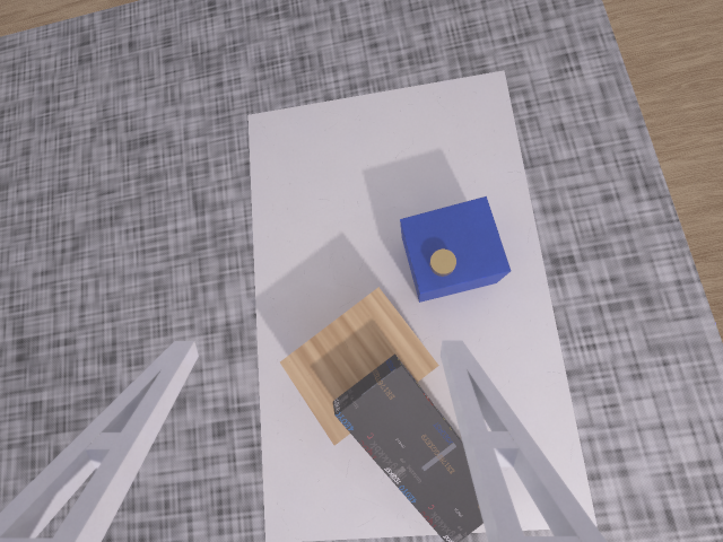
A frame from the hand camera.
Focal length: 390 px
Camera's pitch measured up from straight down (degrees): 14
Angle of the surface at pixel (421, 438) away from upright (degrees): 63
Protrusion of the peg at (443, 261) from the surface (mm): 10
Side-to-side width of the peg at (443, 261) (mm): 19
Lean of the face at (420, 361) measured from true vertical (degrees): 90
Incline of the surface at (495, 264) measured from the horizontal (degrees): 0
